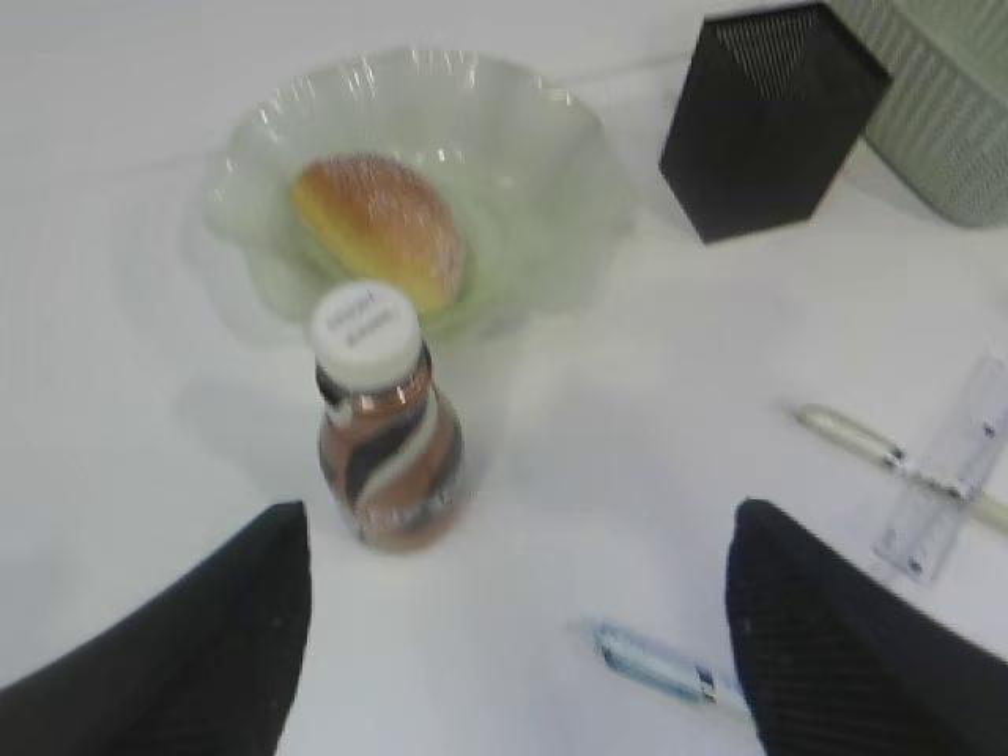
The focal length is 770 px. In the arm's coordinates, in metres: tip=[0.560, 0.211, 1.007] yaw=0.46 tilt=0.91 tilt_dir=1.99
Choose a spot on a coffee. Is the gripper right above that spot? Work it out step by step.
Coffee: pixel (386, 416)
Going straight down, the gripper lands at: (474, 722)
Error right in the image ≈ -0.035 m
Error up in the image ≈ 0.076 m
Image right, in the arm's axes = (cos(yaw), sin(yaw)) = (cos(0.46), sin(0.46)) = (0.896, 0.444)
Image up, in the arm's axes = (-sin(yaw), cos(yaw)) = (-0.444, 0.896)
Move = error right * image right + error up * image up = -0.035 * (0.896, 0.444) + 0.076 * (-0.444, 0.896) = (-0.065, 0.053) m
New position = tip + move = (0.560, 0.211) + (-0.065, 0.053) = (0.495, 0.264) m
Length of the move = sqrt((-0.065)^2 + 0.053^2) = 0.084 m
Lined up (within 0.02 m)? 0.084 >= 0.02, so no
